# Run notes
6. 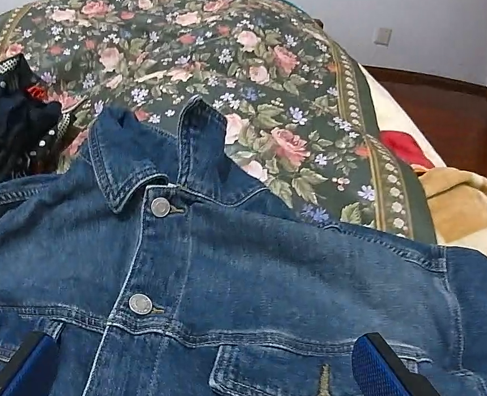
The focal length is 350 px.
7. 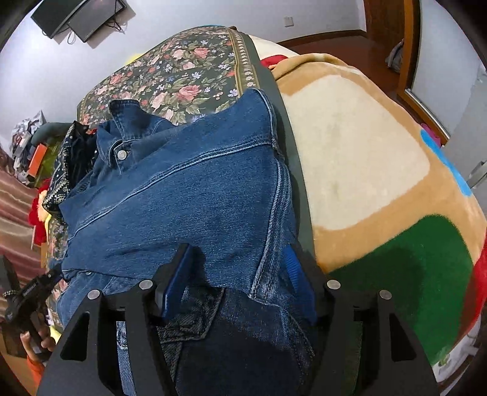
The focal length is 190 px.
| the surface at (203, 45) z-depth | 42.2 centimetres |
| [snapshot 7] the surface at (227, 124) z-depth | 18.8 centimetres |
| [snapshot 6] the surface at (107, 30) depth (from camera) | 58.6 centimetres |
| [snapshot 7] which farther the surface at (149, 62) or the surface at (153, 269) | the surface at (149, 62) |
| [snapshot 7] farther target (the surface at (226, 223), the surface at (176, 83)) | the surface at (176, 83) |
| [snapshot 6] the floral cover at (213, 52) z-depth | 52.8 centimetres |
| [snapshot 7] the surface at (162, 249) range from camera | 13.5 centimetres |
